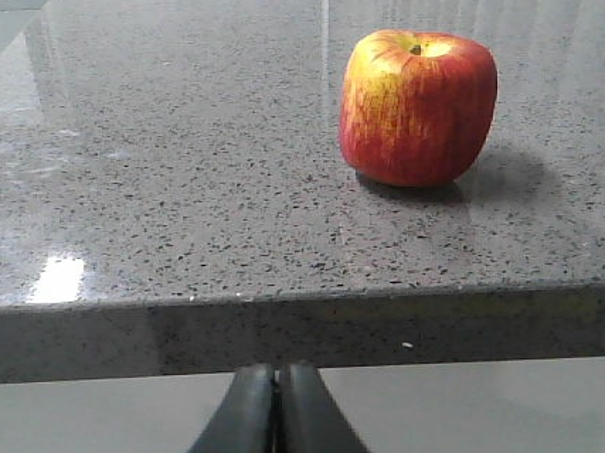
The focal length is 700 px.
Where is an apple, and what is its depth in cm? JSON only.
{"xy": [418, 91], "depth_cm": 29.1}
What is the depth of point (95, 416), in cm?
30.0
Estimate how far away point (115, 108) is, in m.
0.436
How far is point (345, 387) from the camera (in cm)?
28.9
